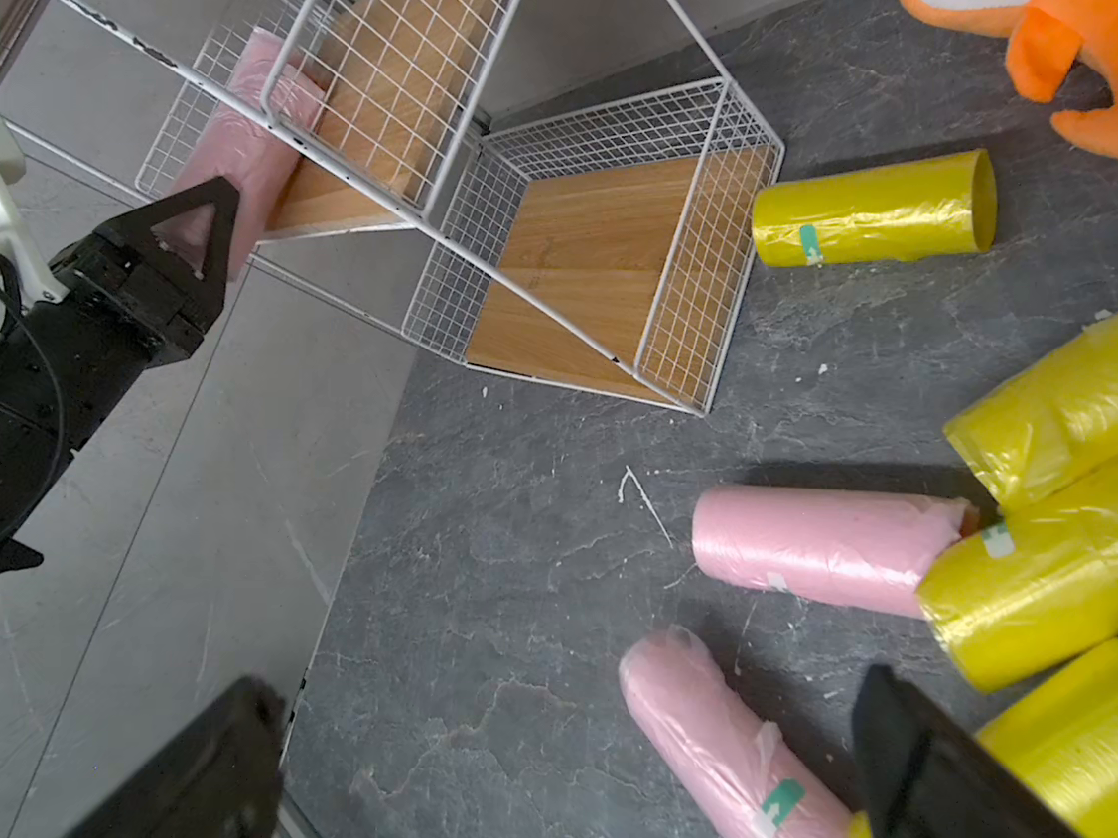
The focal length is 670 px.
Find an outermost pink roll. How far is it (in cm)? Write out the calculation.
Position in the image: (778, 819)
Endpoints: (706, 813), (789, 751)
Size in the image = sqrt((789 - 706)^2 + (813 - 751)^2) = 104 px
Physical size ≈ 4.8 cm
Distance = focal length * physical size / size in the image = 670 * 4.8 / 104 = 30.9 cm
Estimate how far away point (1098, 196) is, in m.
0.342
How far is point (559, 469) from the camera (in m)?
0.530
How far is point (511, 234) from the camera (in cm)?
68.1
